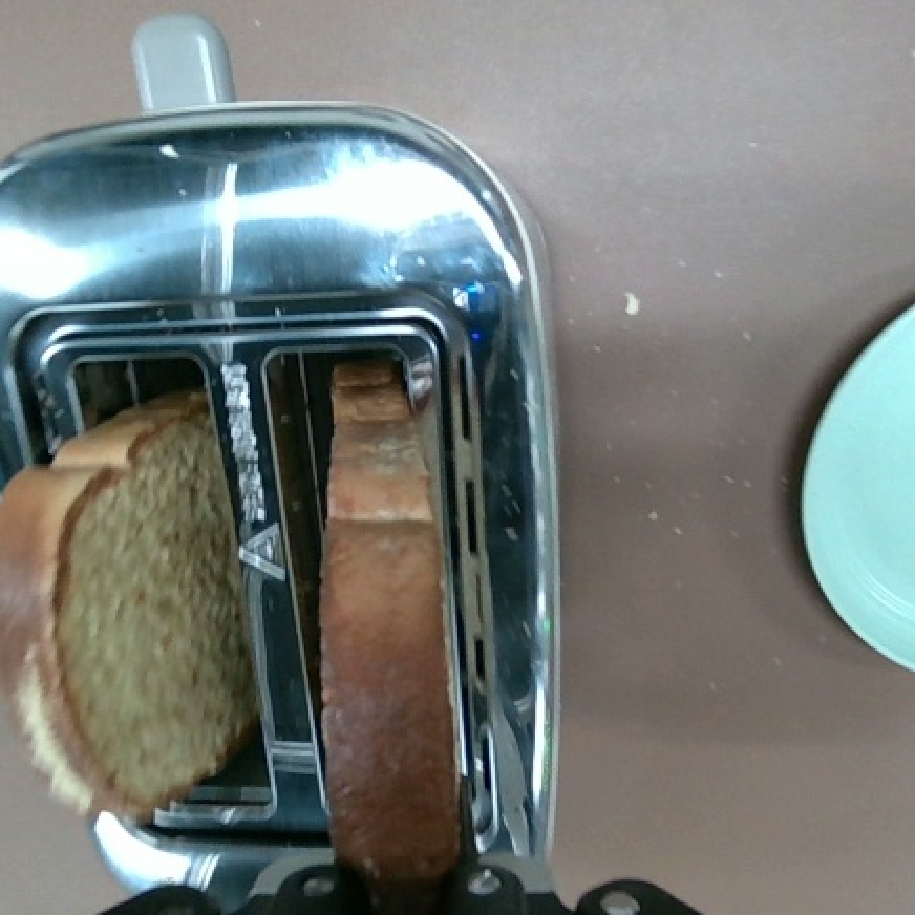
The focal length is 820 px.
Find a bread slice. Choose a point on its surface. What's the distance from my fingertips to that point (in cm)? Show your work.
Where the fingertips would meet: pixel (415, 819), depth ≈ 16.4 cm
Bread slice: pixel (112, 576), depth ≈ 19.9 cm
Ahead = object depth − fingertip depth = 19.9 − 16.4 = 3.5 cm
Right of the fingertips ≈ -7.7 cm
Down from the fingertips ≈ -4.7 cm
Total distance = √(ahead² + right² + down²) = √(3.5² + (-7.7)² + (-4.7)²) = 9.7 cm
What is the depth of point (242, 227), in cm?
18.7
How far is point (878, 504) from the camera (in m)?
0.370
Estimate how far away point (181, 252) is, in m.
0.190
